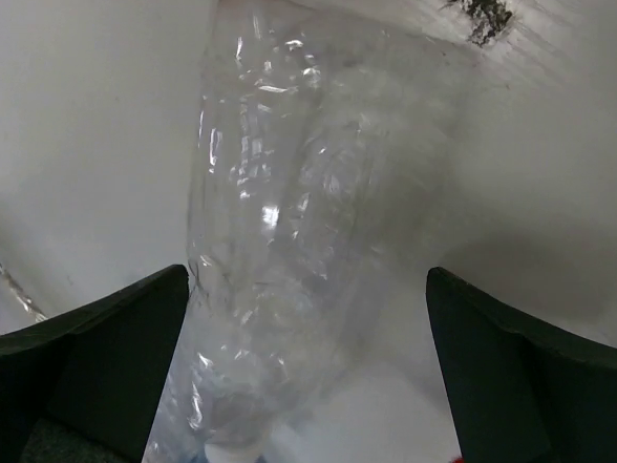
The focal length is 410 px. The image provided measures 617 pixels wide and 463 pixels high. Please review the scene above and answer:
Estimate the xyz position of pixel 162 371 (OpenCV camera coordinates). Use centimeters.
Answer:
(-4.5, 4.3, 12.9)

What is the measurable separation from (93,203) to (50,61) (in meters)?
0.086

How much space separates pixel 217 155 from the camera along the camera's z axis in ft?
0.629

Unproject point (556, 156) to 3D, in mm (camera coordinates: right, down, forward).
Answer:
(74, -22, 118)

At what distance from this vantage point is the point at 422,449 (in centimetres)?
18.6

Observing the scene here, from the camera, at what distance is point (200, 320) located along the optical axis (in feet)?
0.796

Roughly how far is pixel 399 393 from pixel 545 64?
0.140 meters

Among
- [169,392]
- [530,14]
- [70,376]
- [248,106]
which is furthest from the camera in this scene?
[169,392]

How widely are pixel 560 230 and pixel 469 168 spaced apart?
0.034m

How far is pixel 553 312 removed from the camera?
0.441ft

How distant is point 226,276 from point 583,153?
0.166 meters

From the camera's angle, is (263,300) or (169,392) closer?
(263,300)

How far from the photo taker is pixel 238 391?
24.7 centimetres

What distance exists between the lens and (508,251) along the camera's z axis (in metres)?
0.136

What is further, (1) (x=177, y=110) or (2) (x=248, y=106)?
(1) (x=177, y=110)

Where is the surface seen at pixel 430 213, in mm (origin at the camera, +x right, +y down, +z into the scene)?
(44, -6, 146)

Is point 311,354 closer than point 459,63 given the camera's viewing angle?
No

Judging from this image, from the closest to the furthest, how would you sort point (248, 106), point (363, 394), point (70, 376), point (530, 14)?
point (70, 376) → point (530, 14) → point (248, 106) → point (363, 394)

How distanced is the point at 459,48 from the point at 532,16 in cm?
2.1

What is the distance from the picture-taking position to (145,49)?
0.194m

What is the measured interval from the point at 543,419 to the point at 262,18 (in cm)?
15.3

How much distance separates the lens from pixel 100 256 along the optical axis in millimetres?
286

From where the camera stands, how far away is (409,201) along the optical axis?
149 millimetres
